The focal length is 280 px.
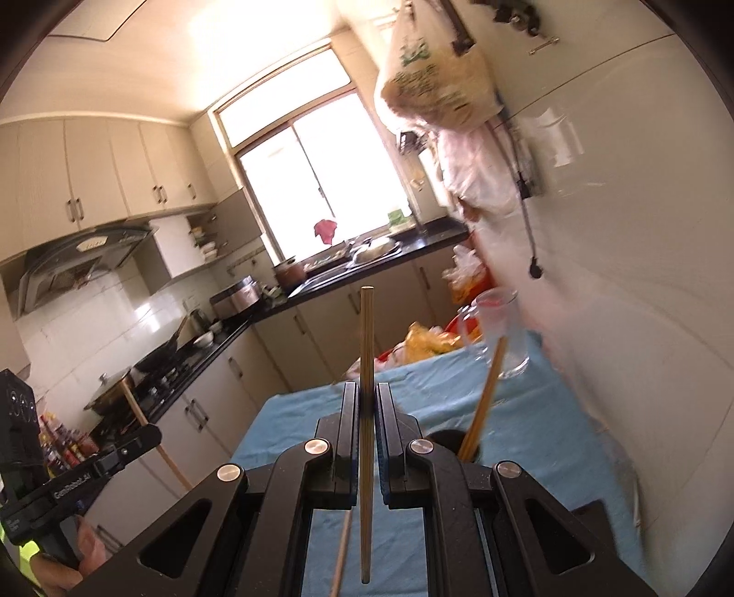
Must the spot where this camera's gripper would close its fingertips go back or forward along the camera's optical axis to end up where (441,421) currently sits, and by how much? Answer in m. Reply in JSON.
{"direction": "forward", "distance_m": 0.313}

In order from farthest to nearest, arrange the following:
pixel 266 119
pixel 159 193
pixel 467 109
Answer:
pixel 266 119, pixel 159 193, pixel 467 109

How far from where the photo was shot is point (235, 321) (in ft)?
5.72

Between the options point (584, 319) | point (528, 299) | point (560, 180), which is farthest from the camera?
point (528, 299)

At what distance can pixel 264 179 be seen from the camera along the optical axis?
77.75 inches

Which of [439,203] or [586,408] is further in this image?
[439,203]

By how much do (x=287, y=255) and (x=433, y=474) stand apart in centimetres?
229.2

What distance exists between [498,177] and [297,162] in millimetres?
1808

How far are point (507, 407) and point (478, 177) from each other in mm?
512

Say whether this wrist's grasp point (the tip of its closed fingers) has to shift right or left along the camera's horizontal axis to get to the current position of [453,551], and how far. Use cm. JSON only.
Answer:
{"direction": "right", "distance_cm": 1.8}

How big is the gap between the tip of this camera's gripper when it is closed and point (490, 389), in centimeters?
18.4

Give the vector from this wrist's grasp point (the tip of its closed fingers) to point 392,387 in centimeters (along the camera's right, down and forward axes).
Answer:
(6.5, 11.2, 46.2)

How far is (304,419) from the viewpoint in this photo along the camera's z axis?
60.8cm

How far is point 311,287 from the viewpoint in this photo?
1699mm

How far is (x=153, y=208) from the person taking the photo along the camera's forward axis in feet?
4.25

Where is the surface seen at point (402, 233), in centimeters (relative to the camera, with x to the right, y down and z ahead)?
(28.3, -59.5, 190.4)

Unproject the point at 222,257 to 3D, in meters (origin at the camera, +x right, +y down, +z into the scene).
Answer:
(-1.176, -0.507, 2.136)

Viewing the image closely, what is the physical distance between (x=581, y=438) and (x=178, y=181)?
2.36m

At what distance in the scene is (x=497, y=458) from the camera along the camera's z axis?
1.077ft

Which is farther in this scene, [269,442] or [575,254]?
[269,442]

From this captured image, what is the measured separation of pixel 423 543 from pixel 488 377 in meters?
0.22

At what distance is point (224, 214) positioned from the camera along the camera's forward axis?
78.53 inches

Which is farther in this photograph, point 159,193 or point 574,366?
point 159,193

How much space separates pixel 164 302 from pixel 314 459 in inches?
83.12

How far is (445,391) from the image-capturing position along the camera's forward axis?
20.08 inches

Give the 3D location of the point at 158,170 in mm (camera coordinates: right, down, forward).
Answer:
(-1384, -1006, 1347)

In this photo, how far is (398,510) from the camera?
12.55 inches
